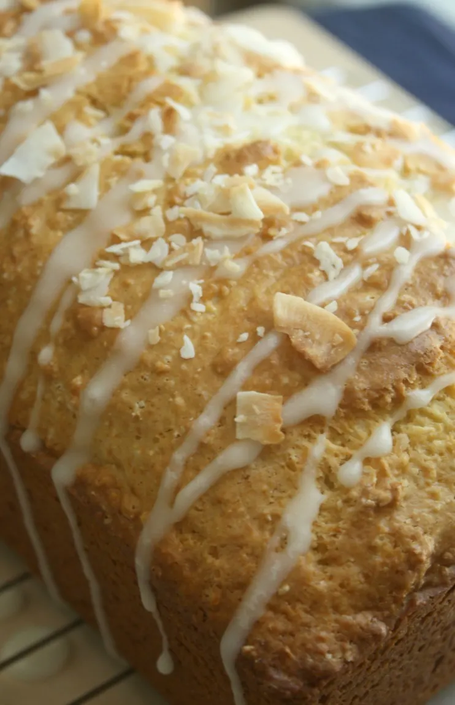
(1) Need depth of the toasted coconut flake at (x=313, y=330) from the camera.
Solution: Close to 251 mm.
(2) is the surface at (x=430, y=145) further away than 140 mm from cam
True or false?
Solution: True.
(3) Under 400 mm from the camera, the surface at (x=309, y=174)? True or false?
Solution: True.
(4) How far is the surface at (x=176, y=304) from me, looking through this camera?
Solution: Estimated at 261 mm.
(5) how far is the surface at (x=205, y=366) from the toasted coconut flake at (x=313, y=330) in real life
Solution: Straight line: 23 mm.
(6) Report the depth value at the surface at (x=205, y=366).
Solution: Depth: 255 mm.
